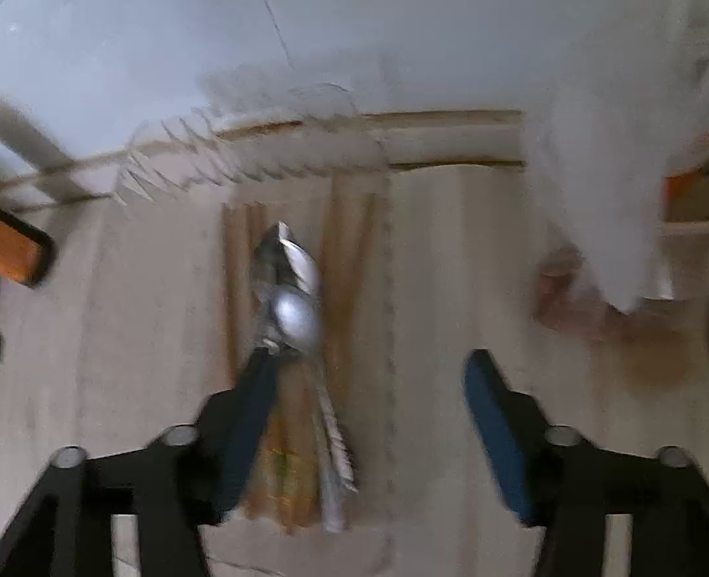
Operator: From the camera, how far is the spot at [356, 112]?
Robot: The camera is 0.241 metres from the spot at [356, 112].
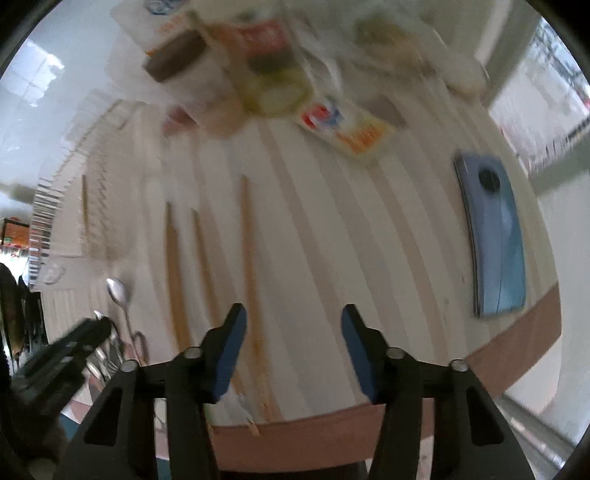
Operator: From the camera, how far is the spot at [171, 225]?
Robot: The camera is 0.211 metres from the spot at [171, 225].
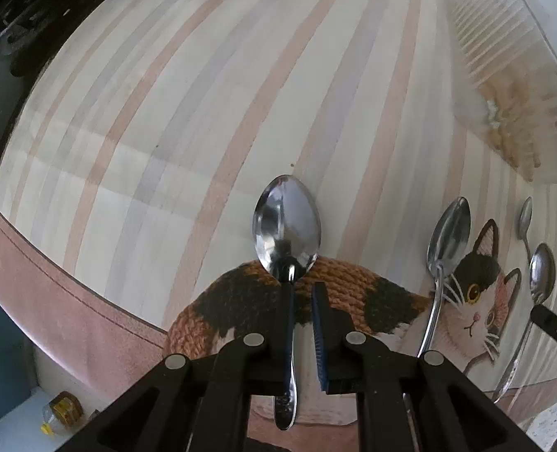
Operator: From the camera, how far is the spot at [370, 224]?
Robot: The camera is 0.142 metres from the spot at [370, 224].
